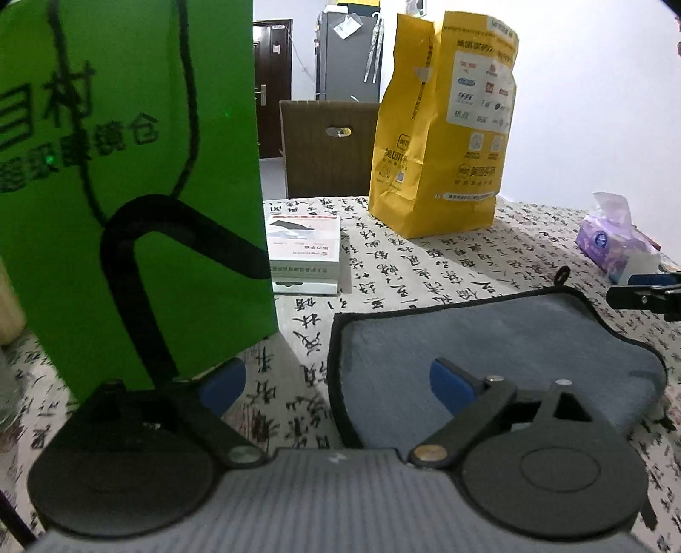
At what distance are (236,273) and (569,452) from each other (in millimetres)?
207

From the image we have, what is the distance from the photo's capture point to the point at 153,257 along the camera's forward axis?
161mm

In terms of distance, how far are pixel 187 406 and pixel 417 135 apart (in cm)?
38.7

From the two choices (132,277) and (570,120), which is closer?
(132,277)

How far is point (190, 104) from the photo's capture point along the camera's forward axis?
0.136 m

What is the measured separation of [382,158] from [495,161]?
0.162 m

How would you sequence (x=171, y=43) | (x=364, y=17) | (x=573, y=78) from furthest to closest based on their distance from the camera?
(x=364, y=17) > (x=573, y=78) > (x=171, y=43)

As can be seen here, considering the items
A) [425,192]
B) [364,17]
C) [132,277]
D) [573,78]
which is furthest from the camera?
[364,17]

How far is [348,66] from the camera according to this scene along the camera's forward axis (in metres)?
2.415

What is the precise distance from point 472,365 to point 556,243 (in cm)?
37.9

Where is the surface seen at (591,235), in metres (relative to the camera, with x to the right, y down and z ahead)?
(0.414, -0.078, 0.395)

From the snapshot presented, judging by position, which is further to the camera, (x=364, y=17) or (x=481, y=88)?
(x=364, y=17)

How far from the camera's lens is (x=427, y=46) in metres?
0.305

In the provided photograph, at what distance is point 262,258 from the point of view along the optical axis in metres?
0.222

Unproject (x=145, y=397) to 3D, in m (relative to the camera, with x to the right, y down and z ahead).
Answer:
(-0.059, 0.035, 0.080)

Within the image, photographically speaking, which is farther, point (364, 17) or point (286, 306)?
point (364, 17)

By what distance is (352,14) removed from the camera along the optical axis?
6.977 ft

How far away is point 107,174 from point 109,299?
71 mm

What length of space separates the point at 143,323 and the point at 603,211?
638 mm

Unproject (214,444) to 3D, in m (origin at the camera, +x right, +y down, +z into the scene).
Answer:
(-0.028, 0.036, 0.061)

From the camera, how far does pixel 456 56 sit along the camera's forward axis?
0.284 meters

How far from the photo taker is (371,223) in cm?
46.3

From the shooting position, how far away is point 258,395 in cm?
20.4
